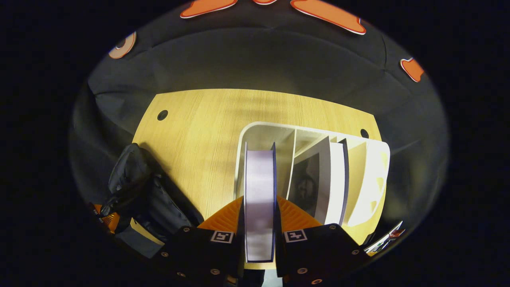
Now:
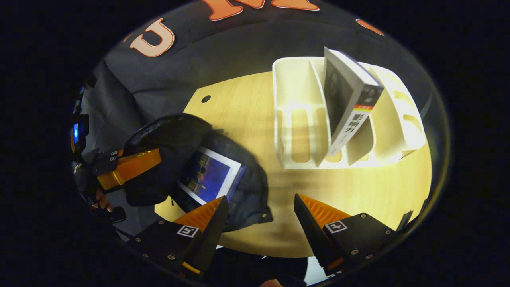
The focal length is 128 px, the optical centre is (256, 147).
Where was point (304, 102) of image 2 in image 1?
hidden
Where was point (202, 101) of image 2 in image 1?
[158, 117]
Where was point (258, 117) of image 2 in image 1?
[217, 161]
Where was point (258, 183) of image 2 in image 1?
hidden
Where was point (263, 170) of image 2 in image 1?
hidden
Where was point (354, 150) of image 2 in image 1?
hidden
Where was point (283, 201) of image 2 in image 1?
hidden
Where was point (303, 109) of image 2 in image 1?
hidden
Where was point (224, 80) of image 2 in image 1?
[186, 90]
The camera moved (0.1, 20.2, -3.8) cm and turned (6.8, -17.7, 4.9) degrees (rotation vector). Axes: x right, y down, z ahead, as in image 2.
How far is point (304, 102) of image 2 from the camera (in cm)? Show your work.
Same point in image 1: hidden, so can't triangulate
Depth by eye ≈ 34.4 cm
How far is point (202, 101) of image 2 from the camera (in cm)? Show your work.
Same point in image 1: (158, 117)
Lens distortion: too large to triangulate
Depth by eye ≈ 57.8 cm
